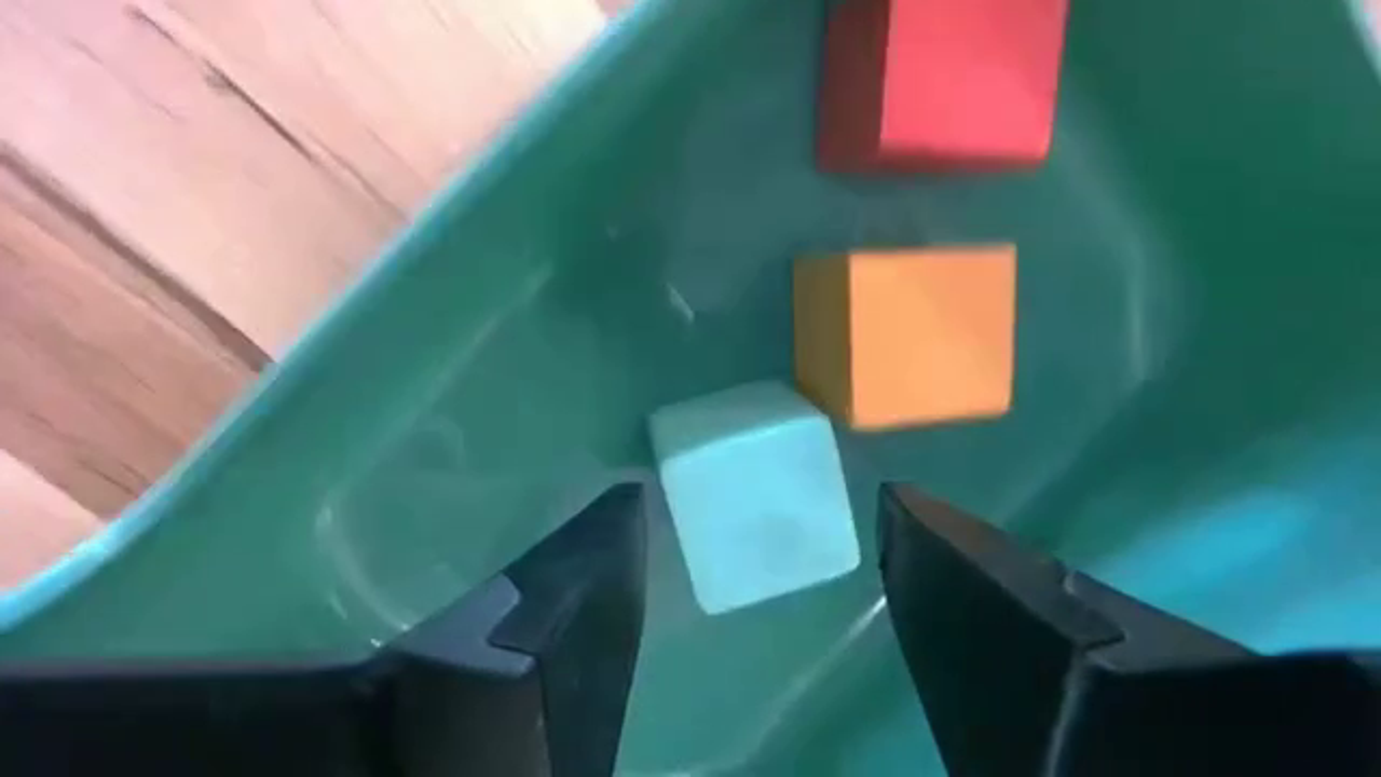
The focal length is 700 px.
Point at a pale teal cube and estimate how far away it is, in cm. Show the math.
Pixel: (751, 525)
Opposite edges: (671, 516), (842, 468)
Span in pixels = √((842 - 671)² + (516 - 468)²) = 178 px
Actual span ≈ 3.0 cm
Depth = focal length × actual span / span in pixels = 700 × 3.0 / 178 = 11.8 cm
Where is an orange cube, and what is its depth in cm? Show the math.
Pixel: (907, 335)
Opposite edges: (794, 341), (1014, 336)
Span in pixels = √((1014 - 794)² + (341 - 336)²) = 220 px
Actual span ≈ 4.1 cm
Depth = focal length × actual span / span in pixels = 700 × 4.1 / 220 = 13.0 cm
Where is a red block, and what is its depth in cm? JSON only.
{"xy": [939, 83], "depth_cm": 10.9}
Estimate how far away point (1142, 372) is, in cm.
16.1
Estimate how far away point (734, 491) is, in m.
0.118
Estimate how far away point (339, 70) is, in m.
0.124
